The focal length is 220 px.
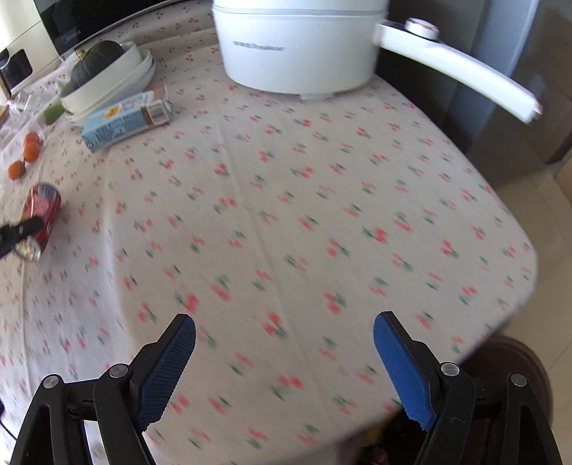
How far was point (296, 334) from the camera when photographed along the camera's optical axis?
16.2 centimetres

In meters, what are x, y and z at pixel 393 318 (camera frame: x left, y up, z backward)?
(-0.046, -0.033, -0.100)

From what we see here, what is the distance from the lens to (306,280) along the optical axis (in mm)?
180

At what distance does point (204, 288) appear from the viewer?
0.178 m

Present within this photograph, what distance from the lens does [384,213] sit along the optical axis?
0.670 ft

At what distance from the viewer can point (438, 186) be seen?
0.217 metres

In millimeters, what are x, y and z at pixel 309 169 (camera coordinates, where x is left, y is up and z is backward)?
(-21, 65, -228)

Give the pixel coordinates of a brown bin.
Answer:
(518,361)

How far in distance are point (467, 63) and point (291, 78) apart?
206 mm

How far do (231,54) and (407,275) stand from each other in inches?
12.14

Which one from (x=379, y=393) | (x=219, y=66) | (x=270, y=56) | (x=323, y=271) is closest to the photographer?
(x=379, y=393)

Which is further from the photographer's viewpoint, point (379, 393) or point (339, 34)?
point (339, 34)

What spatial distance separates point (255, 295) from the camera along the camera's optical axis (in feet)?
0.575

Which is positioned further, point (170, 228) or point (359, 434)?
point (170, 228)

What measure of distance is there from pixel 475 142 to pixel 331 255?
13.64 inches

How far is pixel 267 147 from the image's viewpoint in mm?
243

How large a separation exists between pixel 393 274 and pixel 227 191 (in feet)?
0.500

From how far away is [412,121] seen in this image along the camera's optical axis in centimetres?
26.5
